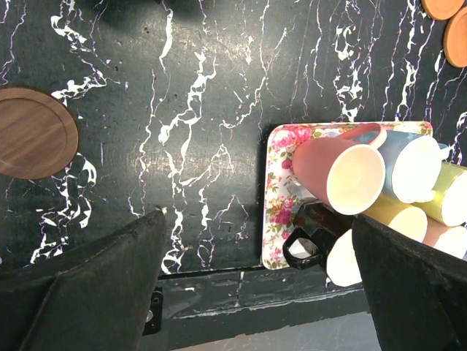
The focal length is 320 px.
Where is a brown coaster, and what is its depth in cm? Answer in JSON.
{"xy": [20, 124], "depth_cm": 29.7}
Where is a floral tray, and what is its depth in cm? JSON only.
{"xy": [287, 194], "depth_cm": 44.9}
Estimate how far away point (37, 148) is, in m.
0.31
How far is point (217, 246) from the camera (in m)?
0.43
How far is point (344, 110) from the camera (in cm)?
44.8
